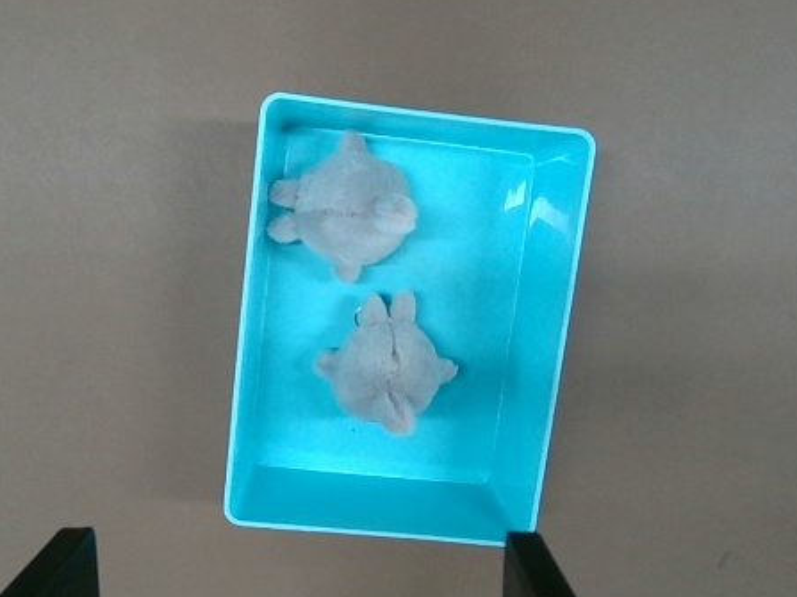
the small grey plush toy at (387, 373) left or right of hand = Right
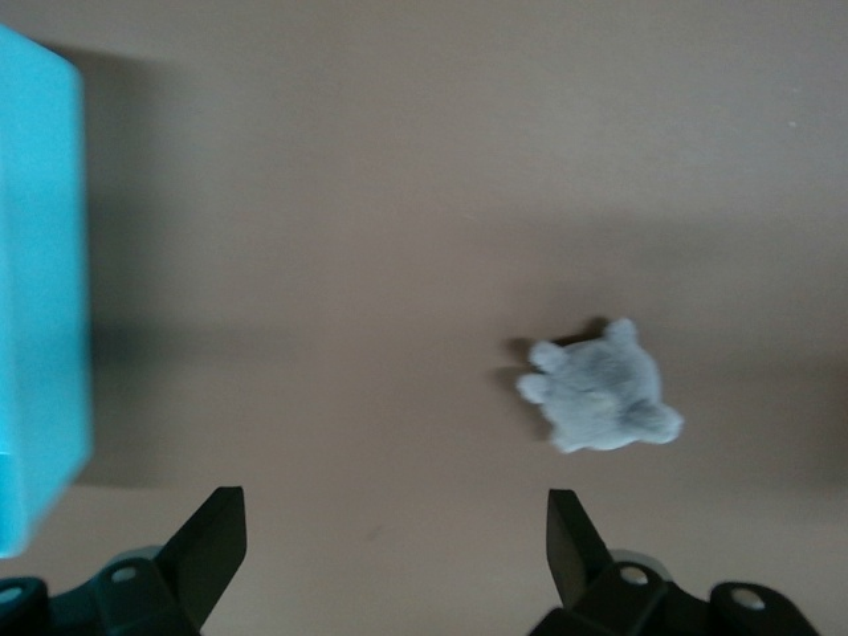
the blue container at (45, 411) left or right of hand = Left
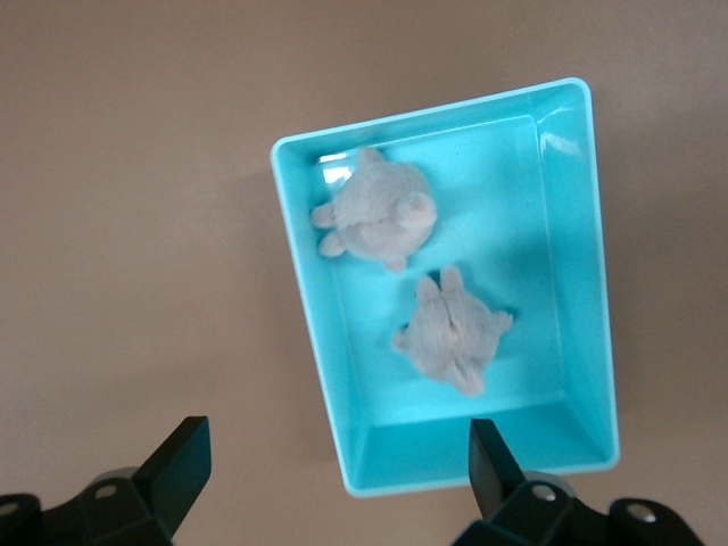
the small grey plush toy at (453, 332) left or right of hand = Right
